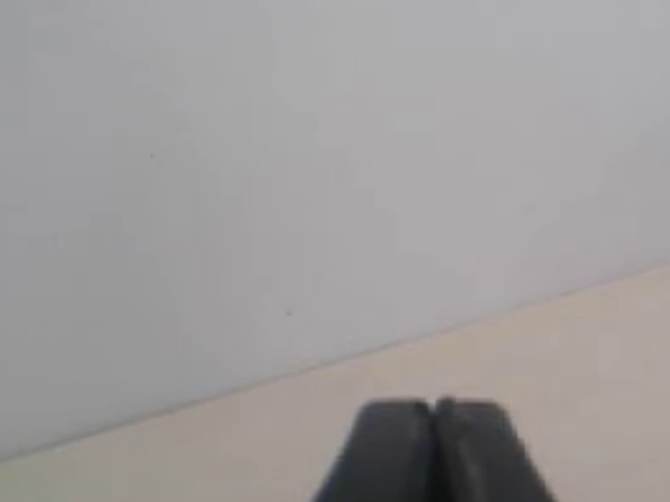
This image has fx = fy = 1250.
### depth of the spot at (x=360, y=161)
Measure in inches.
around 32.9 inches

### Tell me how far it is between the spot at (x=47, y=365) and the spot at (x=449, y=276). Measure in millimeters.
around 298 millimeters

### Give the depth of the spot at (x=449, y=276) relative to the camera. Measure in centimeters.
around 91.0 centimeters

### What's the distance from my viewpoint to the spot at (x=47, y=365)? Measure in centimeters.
around 75.4 centimeters

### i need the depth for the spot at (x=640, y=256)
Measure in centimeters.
around 102.1 centimeters

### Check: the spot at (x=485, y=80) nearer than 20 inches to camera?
no

